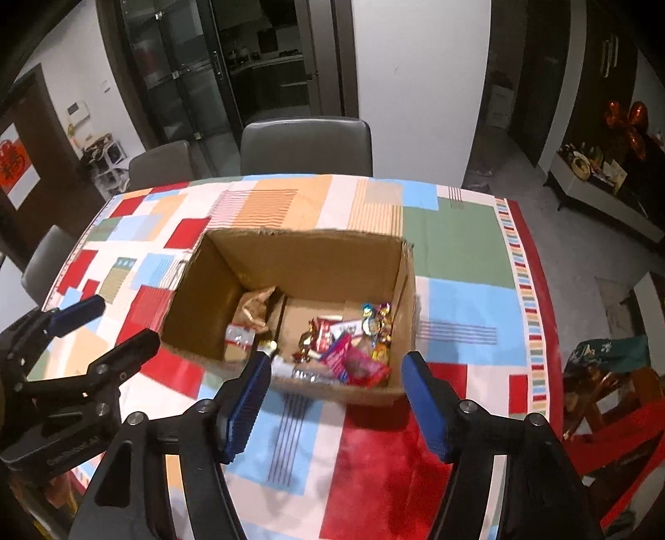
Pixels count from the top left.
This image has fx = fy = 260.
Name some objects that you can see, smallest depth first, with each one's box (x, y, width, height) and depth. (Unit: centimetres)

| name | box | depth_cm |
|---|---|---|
| patchwork tablecloth | [32, 175, 530, 365] | 26.0 |
| wrapped candy | [344, 347, 47, 41] | 28.7 |
| brown cardboard box | [161, 229, 255, 177] | 31.2 |
| wrapped candy | [371, 342, 18, 24] | 31.5 |
| wrapped candy | [311, 317, 28, 36] | 33.0 |
| wrapped candy | [362, 316, 19, 22] | 33.5 |
| wrapped candy | [330, 319, 33, 20] | 33.6 |
| wrapped candy | [293, 319, 23, 44] | 33.7 |
| black leather chair | [241, 116, 132, 61] | 57.6 |
| black leather chair | [128, 141, 69, 50] | 65.2 |

